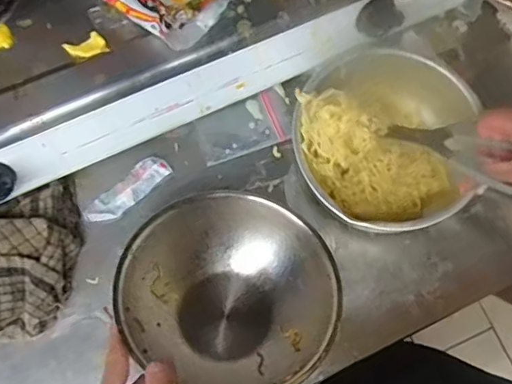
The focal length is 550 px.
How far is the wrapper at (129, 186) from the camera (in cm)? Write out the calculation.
Opposite edges: (90, 222), (165, 160)
Actual size ≈ 10.2 cm
Size in pixels = √((165 - 90)² + (222 - 160)²) = 97 px
Depth = focal length · actual size / size in pixels = 550 · 10.2 / 97 = 57.8 cm
